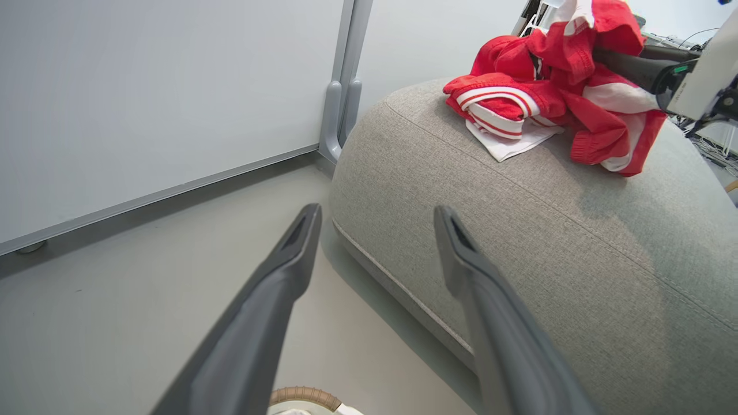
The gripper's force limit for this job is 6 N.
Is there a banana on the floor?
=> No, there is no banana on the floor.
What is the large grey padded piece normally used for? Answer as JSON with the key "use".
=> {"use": "sitting on"}
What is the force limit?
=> 6 N
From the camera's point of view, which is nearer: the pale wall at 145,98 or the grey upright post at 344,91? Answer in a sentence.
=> In this photo, of the pale wall at 145,98 and the grey upright post at 344,91, the one closer to the camera is the pale wall.
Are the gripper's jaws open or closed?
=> The gripper's jaws are open.
